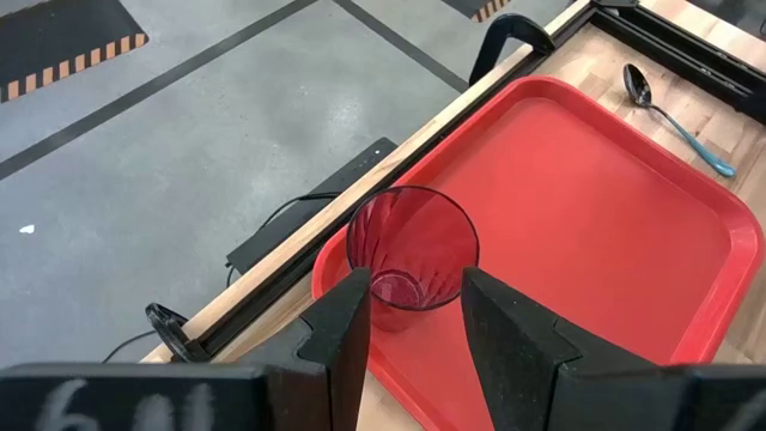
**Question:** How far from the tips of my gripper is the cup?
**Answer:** 0.21m

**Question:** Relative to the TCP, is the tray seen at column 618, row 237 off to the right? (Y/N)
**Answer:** Y

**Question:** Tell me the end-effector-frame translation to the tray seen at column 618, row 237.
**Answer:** 0.27m to the right; 0.12m down; 0.33m forward

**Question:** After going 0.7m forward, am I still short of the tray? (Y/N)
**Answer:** N

